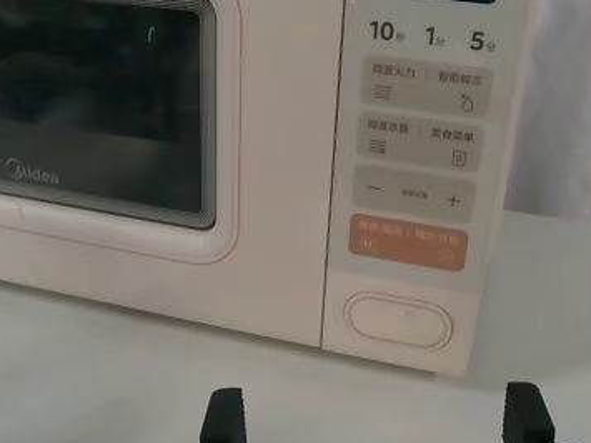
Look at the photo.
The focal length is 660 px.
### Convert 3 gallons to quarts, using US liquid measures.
12 quarts

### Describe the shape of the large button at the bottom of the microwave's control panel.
Elongated oval

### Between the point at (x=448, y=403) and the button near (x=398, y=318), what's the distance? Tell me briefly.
It comes to 0.055 m.

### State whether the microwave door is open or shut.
Shut

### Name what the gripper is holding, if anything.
Nothing

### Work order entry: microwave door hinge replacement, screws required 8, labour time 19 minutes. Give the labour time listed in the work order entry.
19 minutes

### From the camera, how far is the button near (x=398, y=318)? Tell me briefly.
It's roughly 0.345 m from the lens.

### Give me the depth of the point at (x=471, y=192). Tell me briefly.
The depth is 0.305 m.

